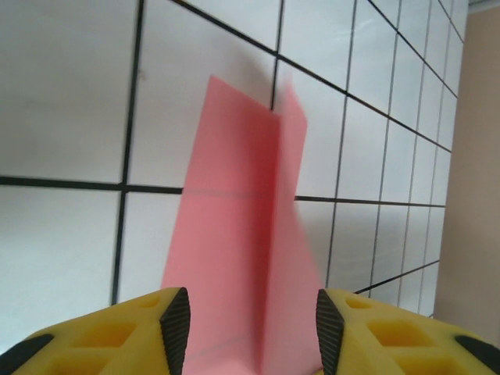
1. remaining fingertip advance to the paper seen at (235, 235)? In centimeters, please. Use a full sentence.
The forward distance from the fingertips along the approach axis to the paper seen at (235, 235) is 10.1 centimeters.
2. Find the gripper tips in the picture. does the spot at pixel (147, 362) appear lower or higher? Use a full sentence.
In the picture, the spot at pixel (147, 362) appears lower than the gripper tips.
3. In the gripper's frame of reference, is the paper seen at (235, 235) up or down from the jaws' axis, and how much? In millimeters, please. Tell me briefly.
Shift 46 millimeters down.
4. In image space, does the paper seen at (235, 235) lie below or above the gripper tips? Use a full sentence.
In the picture, the paper seen at (235, 235) is above the gripper tips.
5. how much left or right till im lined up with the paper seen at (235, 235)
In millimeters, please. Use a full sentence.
For the fingers to line up with the paper seen at (235, 235), the hand should shift 11 millimeters left.
